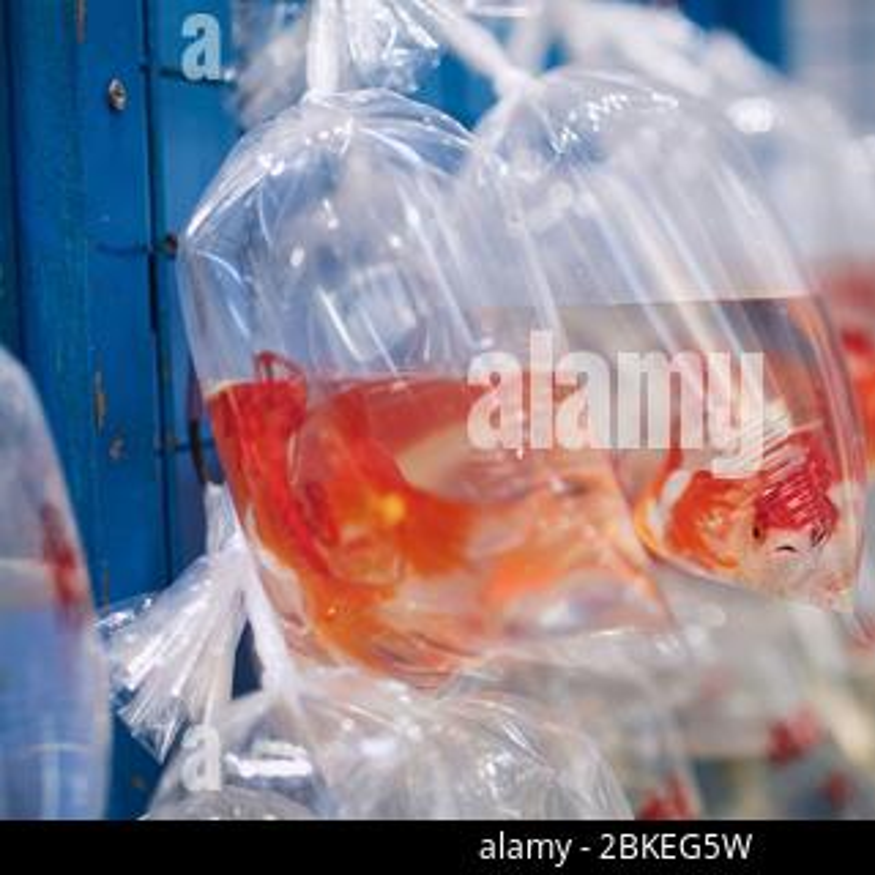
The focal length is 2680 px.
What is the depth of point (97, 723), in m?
0.875
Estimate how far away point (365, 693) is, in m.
0.910
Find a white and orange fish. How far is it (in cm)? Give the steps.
Pixel: (758, 520)
Edge pixels: (638, 504), (859, 534)
Size in the image = √((859 - 638)² + (534 - 504)²) = 223 px
Physical size ≈ 7.3 cm
Depth = focal length · physical size / size in the image = 2680 · 7.3 / 223 = 87.7 cm
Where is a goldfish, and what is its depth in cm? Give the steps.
Pixel: (416, 520)
Edge pixels: (214, 433), (657, 602)
Size in the image = √((657 - 214)² + (602 - 433)²) = 474 px
Physical size ≈ 15.4 cm
Depth = focal length · physical size / size in the image = 2680 · 15.4 / 474 = 87.1 cm
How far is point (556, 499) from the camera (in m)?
0.873
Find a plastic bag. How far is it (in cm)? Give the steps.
Pixel: (395, 397)
Edge pixels: (313, 31), (488, 643)
Size in the image = √((488 - 313)² + (643 - 31)²) = 637 px
Physical size ≈ 20.9 cm
Depth = focal length · physical size / size in the image = 2680 · 20.9 / 637 = 87.9 cm
